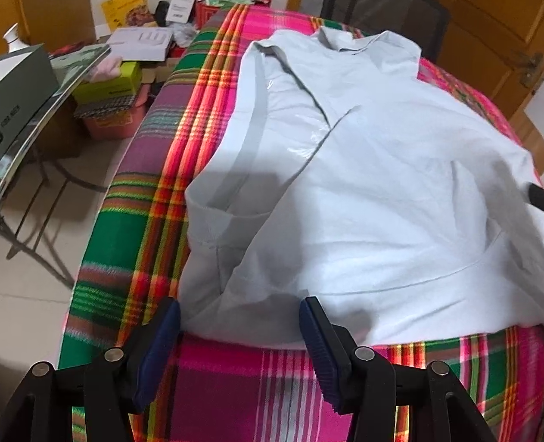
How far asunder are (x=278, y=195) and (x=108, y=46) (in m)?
0.652

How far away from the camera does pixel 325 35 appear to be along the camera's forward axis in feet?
0.988

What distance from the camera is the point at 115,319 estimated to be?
0.107m

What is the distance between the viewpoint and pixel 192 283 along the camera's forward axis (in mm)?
118

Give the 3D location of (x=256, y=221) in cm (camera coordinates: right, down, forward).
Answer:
(-0.8, 0.0, 13.3)

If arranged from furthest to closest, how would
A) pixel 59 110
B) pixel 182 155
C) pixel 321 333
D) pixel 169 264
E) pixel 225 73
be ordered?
pixel 59 110
pixel 225 73
pixel 182 155
pixel 169 264
pixel 321 333

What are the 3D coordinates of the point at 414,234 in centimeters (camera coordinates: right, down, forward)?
(9.5, 0.8, 15.8)

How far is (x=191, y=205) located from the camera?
0.129m

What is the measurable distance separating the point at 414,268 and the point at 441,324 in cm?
4.3

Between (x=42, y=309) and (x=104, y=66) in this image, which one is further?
(x=104, y=66)

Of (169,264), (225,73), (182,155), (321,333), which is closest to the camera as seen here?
(321,333)

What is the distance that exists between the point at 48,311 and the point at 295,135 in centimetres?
95.8

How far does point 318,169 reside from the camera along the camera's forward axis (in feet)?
0.531

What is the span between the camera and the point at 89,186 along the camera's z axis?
2.838 feet

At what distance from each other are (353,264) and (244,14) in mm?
439

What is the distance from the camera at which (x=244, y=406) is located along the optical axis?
101 millimetres

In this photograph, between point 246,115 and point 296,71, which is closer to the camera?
point 246,115

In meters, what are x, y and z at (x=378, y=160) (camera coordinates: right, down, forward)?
(0.086, -0.049, 0.197)

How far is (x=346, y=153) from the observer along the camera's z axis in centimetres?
19.0

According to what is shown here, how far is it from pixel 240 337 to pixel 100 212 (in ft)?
0.358

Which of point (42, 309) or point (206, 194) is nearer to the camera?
point (206, 194)

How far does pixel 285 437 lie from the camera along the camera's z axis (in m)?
0.096

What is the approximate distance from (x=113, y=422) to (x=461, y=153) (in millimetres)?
358
